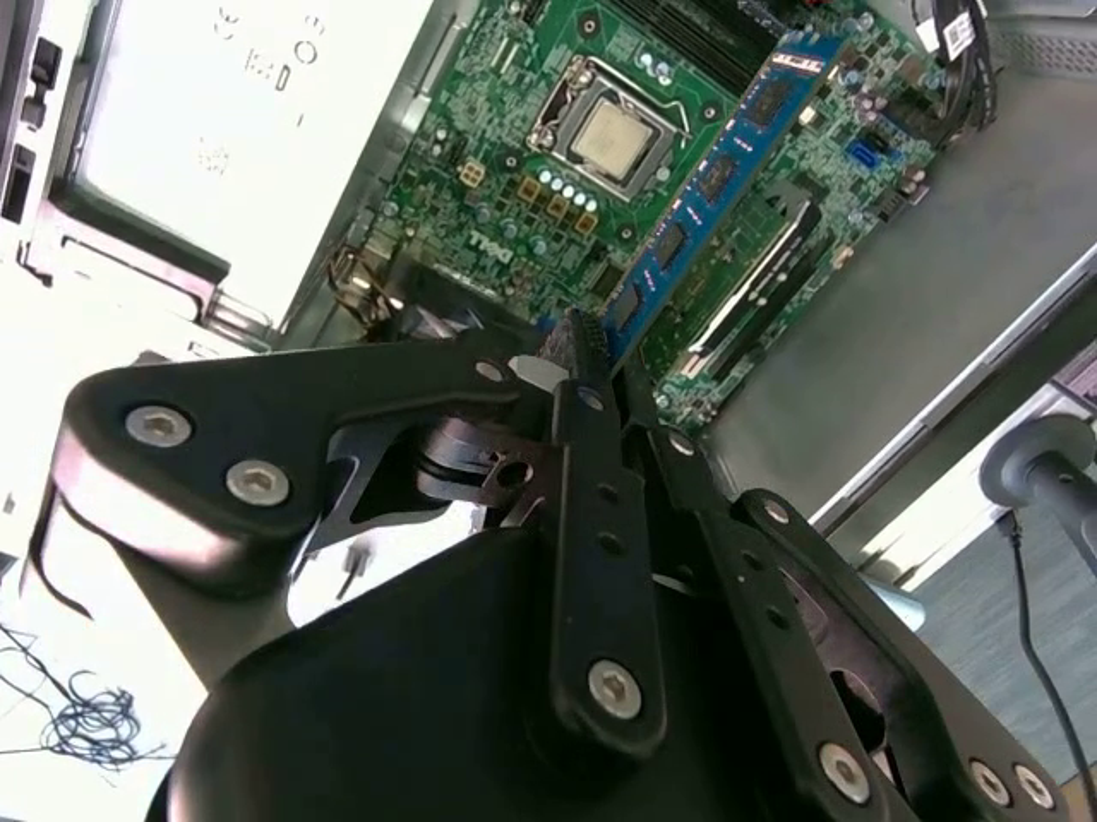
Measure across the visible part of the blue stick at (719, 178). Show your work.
Physical size: about 7.8 cm
Opposite edges: (609, 336), (820, 34)
Size in the image = sqrt((820 - 609)^2 + (336 - 34)^2) = 368 px
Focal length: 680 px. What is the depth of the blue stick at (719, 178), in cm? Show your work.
Depth = focal length * physical size / size in the image = 680 * 7.8 / 368 = 14.4 cm
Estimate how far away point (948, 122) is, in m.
0.306
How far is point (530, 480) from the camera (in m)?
0.110
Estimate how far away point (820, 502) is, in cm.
32.6
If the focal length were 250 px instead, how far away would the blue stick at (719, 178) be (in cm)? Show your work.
Depth = focal length * physical size / size in the image = 250 * 7.8 / 368 = 5.3 cm
